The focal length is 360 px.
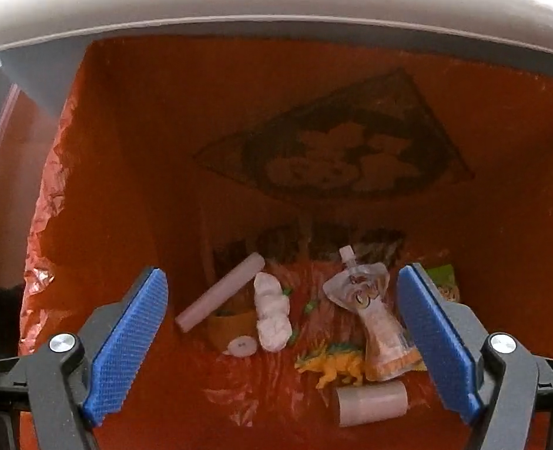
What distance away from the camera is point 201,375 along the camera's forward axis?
1.210ft

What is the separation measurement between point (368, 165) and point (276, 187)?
85 mm

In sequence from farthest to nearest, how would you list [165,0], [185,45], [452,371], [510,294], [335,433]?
[335,433]
[510,294]
[185,45]
[165,0]
[452,371]

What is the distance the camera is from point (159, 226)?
10.07 inches

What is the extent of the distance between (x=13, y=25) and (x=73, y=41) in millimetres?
44

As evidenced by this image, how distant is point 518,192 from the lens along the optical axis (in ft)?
0.926

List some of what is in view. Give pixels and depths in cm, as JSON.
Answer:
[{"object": "orange-lined trash bin", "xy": [546, 209], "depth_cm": 24.9}]

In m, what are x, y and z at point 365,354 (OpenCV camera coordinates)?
(0.099, 0.148, 0.383)

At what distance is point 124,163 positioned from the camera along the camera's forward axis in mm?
200

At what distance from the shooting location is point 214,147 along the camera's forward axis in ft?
0.832

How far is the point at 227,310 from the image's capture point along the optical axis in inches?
15.80

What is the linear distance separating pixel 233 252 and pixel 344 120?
22.6 cm

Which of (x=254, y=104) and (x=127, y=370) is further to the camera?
(x=254, y=104)

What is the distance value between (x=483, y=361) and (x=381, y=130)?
19.3 cm

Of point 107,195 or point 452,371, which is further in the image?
point 107,195

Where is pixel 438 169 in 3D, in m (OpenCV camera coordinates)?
(0.136, -0.044, 0.280)

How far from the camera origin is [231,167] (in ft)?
0.928

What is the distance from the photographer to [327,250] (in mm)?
422
